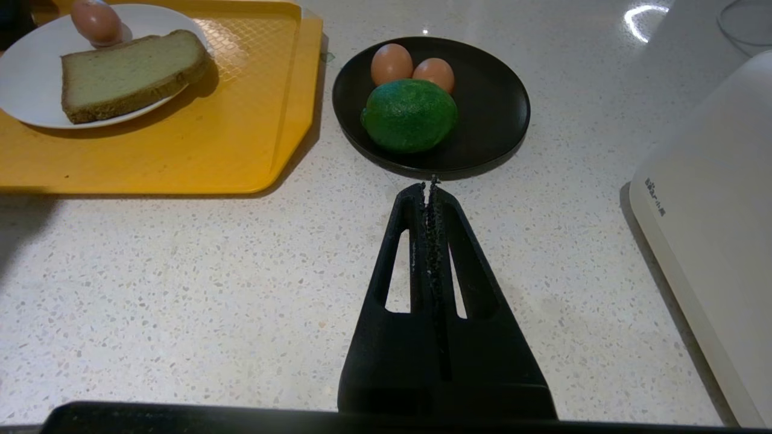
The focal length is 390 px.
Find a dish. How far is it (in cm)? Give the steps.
Pixel: (494, 102)
Endpoints: (332, 105), (530, 110)
Size in the image = √((530 - 332)² + (110 - 105)²) = 198 px
Physical size ≈ 19.8 cm
Distance from the camera = focal length × physical size / size in the image = 390 × 19.8 / 198 = 39.0 cm
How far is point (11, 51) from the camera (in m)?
0.398
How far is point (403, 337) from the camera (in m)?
0.079
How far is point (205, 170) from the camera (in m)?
0.348
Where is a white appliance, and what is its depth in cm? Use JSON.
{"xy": [718, 240], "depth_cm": 25.0}
